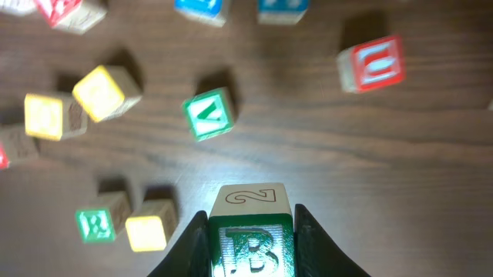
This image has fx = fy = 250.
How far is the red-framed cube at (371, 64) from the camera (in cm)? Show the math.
True size ≈ 3.0 cm
Opposite edges: (365, 43), (378, 87)
Size in the image = √((378 - 365)² + (87 - 43)²) = 46 px
Distance = focal length × true size / size in the image = 250 × 3.0 / 46 = 16.3 cm
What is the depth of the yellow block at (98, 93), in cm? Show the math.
True size ≈ 3.1 cm
Opposite edges: (85, 77), (113, 111)
Size in the image = √((113 - 85)² + (111 - 77)²) = 44 px
Distance = focal length × true size / size in the image = 250 × 3.1 / 44 = 17.6 cm
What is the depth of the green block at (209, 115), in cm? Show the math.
True size ≈ 3.1 cm
Opposite edges: (202, 94), (217, 134)
Size in the image = √((217 - 202)² + (134 - 94)²) = 43 px
Distance = focal length × true size / size in the image = 250 × 3.1 / 43 = 18.0 cm
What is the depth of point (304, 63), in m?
0.20
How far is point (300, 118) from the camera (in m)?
0.20
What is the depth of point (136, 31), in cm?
19.9
